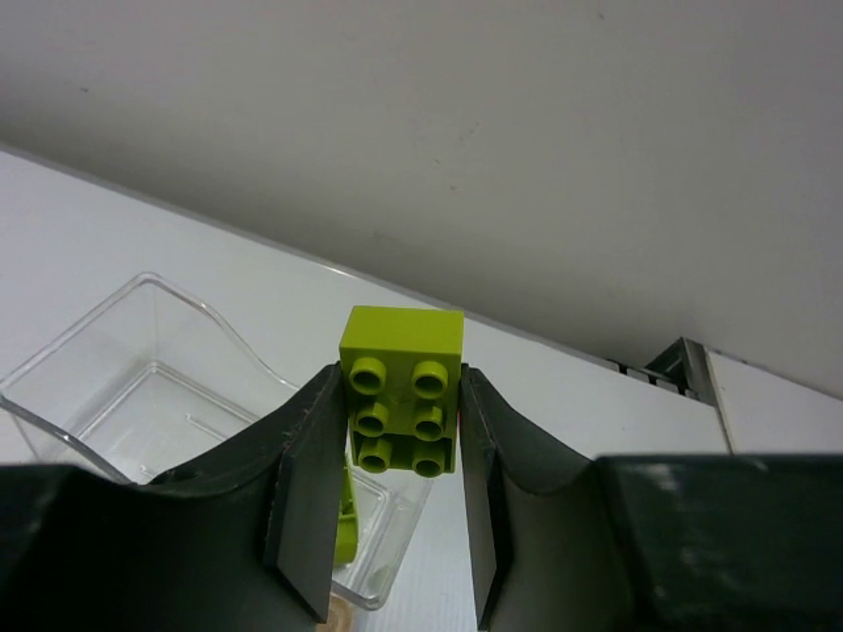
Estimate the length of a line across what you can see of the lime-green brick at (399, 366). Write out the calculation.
Real size ~ 4.9 cm
Opposite edges: (393, 468), (403, 308)
Size in the image = sqrt((403 - 393)**2 + (468 - 308)**2) = 160 px
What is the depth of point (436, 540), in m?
0.27
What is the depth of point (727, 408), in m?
0.42
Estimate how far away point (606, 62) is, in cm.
28.7
